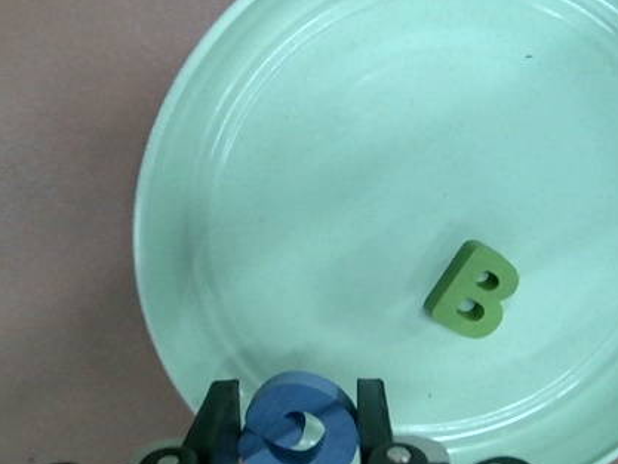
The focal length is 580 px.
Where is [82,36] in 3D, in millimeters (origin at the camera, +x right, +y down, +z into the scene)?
(-69, -60, 174)

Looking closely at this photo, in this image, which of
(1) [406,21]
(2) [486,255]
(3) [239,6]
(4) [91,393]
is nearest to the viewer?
(3) [239,6]

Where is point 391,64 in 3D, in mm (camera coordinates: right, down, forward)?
(26, -53, 177)

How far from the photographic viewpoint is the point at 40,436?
0.716ft

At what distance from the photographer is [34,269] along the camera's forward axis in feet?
0.648

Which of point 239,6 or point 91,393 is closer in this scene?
point 239,6

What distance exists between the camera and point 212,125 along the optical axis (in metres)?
0.174

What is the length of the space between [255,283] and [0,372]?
0.097 meters

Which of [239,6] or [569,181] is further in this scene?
[569,181]

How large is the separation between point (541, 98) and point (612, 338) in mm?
94

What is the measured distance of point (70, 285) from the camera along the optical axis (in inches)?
7.88

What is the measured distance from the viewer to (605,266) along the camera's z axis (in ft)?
0.660

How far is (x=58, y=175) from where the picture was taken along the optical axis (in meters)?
0.188

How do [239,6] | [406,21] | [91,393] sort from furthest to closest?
1. [91,393]
2. [406,21]
3. [239,6]

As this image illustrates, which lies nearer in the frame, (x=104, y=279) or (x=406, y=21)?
(x=406, y=21)

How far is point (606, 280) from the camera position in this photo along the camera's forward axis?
20.3cm

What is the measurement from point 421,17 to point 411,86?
0.070 ft

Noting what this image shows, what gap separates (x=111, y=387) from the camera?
213 millimetres

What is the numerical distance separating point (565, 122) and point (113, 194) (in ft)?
0.497

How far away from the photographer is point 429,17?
17.2 cm

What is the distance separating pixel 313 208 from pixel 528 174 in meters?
0.074

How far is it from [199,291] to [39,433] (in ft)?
0.293

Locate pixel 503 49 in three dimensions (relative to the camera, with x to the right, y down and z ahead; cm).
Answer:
(6.2, -5.8, 17.7)
